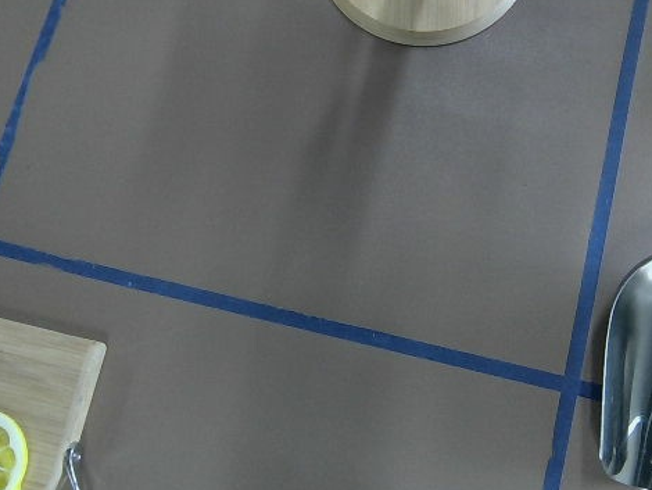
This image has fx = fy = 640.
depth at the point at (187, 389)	41.5 centimetres
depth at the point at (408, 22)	42.9 centimetres
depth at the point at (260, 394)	41.0 centimetres
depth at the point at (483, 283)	40.7 centimetres
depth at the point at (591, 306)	39.8 centimetres
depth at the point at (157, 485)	40.7 centimetres
